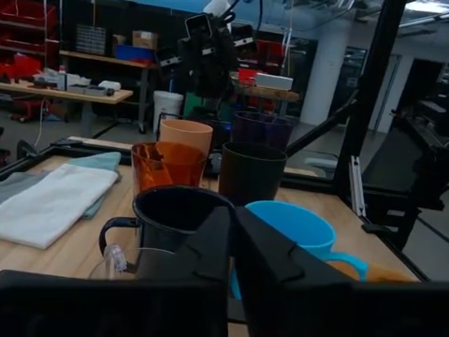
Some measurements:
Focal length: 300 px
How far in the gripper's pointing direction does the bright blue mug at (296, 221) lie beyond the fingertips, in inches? 6.6 inches
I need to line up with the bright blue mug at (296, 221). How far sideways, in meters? Right: 0.076 meters
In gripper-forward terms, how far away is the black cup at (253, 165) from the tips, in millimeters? 215 millimeters
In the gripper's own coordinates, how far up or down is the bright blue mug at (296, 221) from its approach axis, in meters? Down: 0.092 meters
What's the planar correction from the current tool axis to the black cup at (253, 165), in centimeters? Right: 3.8 centimeters / down: 5.1 centimeters
